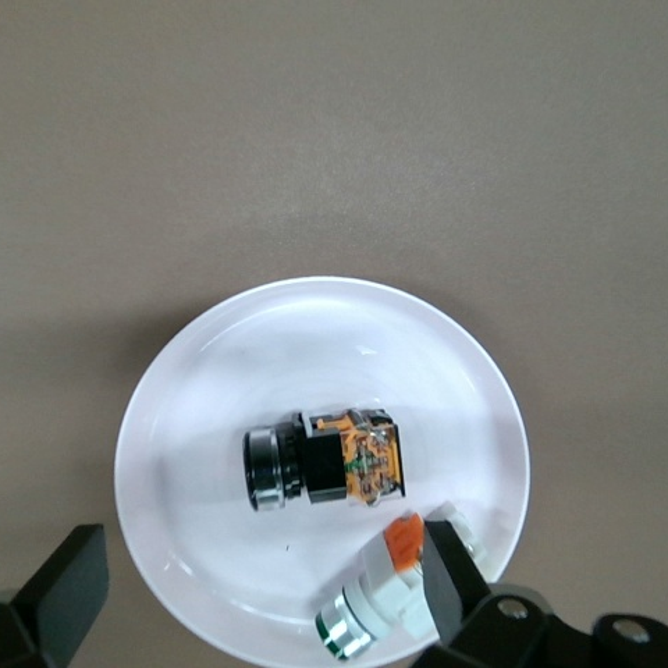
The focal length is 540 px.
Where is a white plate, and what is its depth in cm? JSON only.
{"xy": [245, 576], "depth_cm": 26.2}
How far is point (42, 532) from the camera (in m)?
0.263
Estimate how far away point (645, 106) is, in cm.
24.2
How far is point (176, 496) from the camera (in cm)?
25.4
